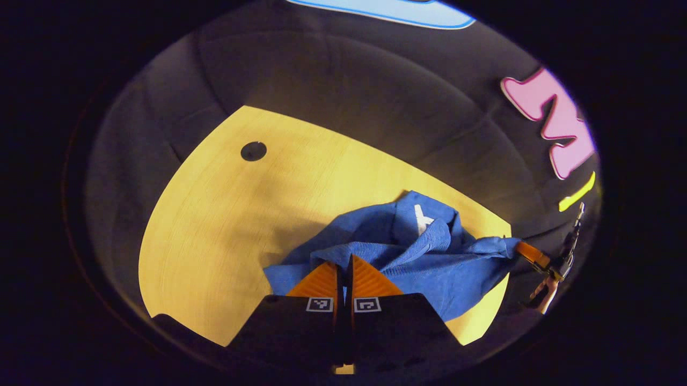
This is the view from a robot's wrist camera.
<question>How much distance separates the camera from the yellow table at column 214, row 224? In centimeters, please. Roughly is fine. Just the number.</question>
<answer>24</answer>
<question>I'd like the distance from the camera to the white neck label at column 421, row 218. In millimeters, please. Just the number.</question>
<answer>356</answer>
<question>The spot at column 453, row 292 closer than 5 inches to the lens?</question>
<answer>No</answer>
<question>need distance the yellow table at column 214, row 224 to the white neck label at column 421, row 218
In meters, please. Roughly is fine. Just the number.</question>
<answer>0.42</answer>
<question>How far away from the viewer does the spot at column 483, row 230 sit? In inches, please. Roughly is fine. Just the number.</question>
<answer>17</answer>
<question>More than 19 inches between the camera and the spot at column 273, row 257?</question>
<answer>No</answer>
